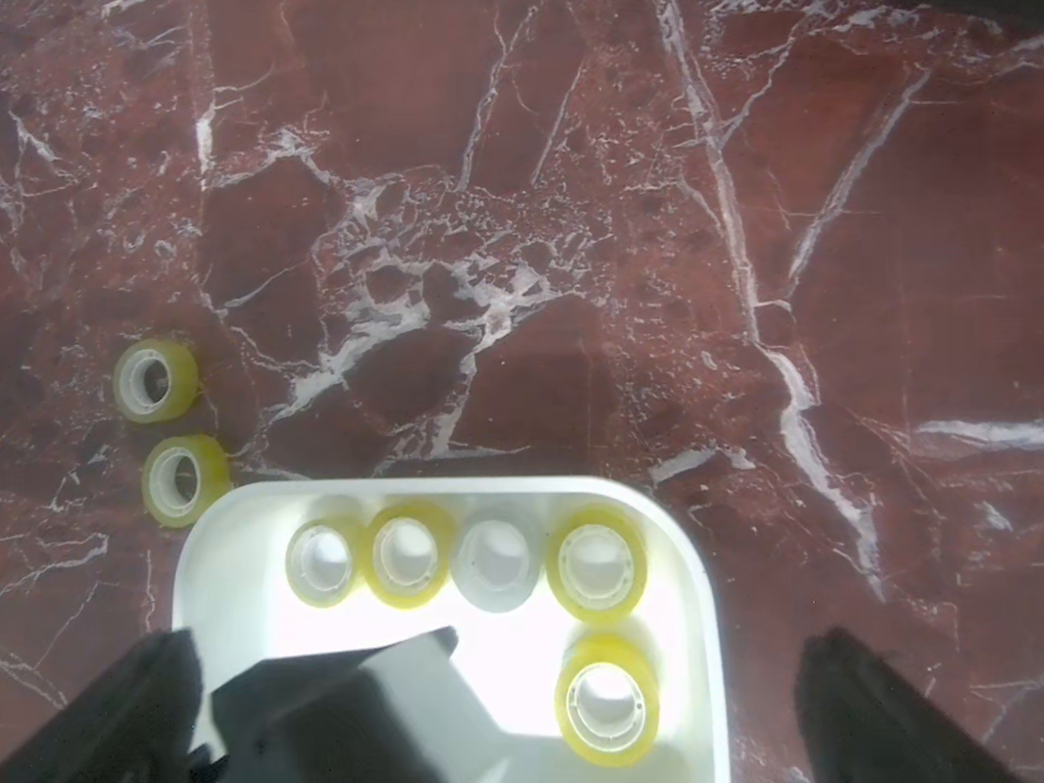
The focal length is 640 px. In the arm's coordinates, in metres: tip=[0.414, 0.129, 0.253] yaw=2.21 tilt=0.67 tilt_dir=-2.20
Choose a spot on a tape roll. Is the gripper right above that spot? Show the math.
Tape roll: at (159, 373)
Where the gripper would land: (603, 491)
Offset right in the picture ≈ -0.271 m
Offset up in the picture ≈ 0.057 m
Picture right, in the arm's axes = (cos(yaw), sin(yaw)) = (cos(2.21), sin(2.21)) = (-0.597, 0.803)
Picture up, in the arm's axes = (-sin(yaw), cos(yaw)) = (-0.803, -0.597)
Move = offset right × picture right + offset up × picture up = -0.271 × (-0.597, 0.803) + 0.057 × (-0.803, -0.597) = (0.116, -0.252) m
Target = tip + move = (0.414, 0.129) + (0.116, -0.252) = (0.530, -0.123) m
Distance to move = √(0.116² + (-0.252)²) = 0.277 m
Lined up (within 0.02 m)? 0.277 ≥ 0.02, so no
